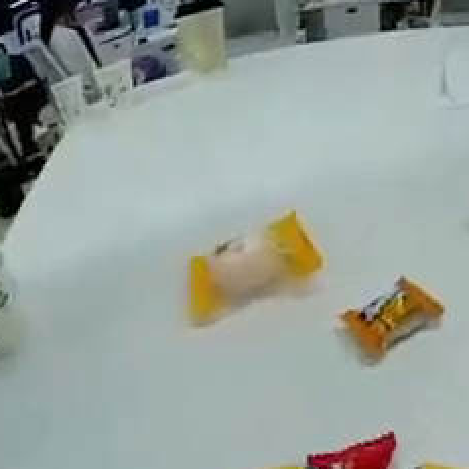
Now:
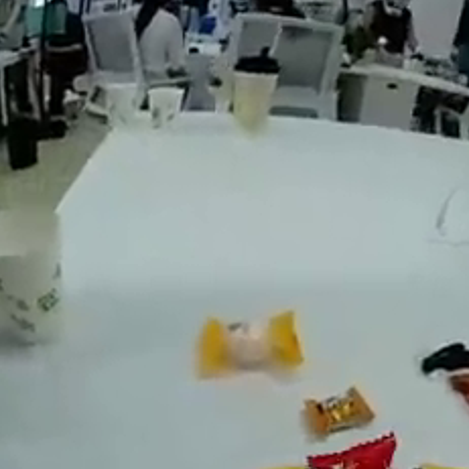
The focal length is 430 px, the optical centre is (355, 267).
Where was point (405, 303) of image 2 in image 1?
[433, 172]
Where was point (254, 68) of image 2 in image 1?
[195, 8]
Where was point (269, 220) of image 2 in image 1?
[249, 139]
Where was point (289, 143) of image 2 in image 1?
[257, 73]
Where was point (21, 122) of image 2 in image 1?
out of view
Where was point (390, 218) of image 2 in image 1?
[387, 101]
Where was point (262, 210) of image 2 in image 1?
[240, 133]
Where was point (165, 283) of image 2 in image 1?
[139, 236]
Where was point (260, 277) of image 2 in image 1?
[251, 193]
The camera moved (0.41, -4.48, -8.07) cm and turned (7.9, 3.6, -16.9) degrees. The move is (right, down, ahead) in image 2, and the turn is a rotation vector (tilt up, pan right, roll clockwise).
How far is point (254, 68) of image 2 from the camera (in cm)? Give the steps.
Match in image 1: (195, 8)
Lens distortion: too large to triangulate
Estimated depth ≈ 71.5 cm
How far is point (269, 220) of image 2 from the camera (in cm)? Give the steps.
Match in image 1: (249, 139)
Lens distortion: too large to triangulate
Estimated depth ≈ 49.4 cm
